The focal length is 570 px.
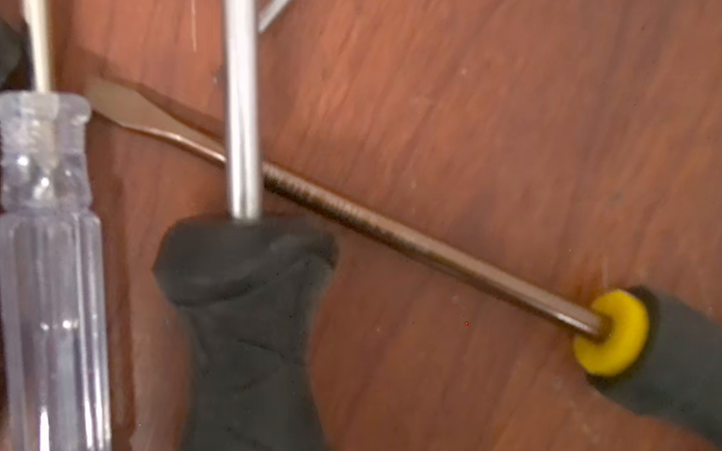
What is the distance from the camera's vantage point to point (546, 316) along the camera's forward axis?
11.0cm

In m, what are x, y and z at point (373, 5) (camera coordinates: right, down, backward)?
(0.001, -0.036, -0.104)

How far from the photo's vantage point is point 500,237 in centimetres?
11.3

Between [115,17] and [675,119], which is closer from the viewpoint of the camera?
[115,17]

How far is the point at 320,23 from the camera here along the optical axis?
10.2 centimetres

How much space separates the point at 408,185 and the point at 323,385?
0.039 meters

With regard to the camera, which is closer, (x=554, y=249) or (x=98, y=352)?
(x=98, y=352)

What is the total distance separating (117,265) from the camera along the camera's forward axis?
100 millimetres

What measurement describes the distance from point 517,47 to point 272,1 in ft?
0.145

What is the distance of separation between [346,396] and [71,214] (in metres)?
0.060

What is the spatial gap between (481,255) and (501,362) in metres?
0.020

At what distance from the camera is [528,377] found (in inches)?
4.59

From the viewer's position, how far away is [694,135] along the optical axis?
11.8cm

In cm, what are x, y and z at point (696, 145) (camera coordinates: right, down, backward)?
(6.0, -1.3, -11.8)

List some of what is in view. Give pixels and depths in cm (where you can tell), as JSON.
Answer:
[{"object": "yellow-collared driver", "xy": [619, 336], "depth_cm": 10.5}, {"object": "clear-handled driver", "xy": [52, 340]}]

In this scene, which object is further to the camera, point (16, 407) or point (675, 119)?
point (675, 119)

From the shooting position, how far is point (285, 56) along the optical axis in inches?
4.01

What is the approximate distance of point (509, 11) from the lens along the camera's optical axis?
4.28 inches
